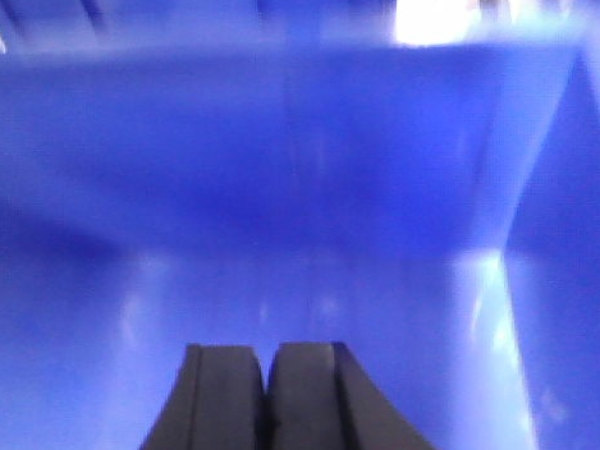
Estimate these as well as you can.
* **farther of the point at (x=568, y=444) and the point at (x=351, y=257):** The point at (x=351, y=257)
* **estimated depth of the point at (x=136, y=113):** 0.32m
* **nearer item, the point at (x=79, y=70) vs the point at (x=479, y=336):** The point at (x=79, y=70)
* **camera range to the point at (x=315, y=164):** 0.35m
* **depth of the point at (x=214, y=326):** 0.40m
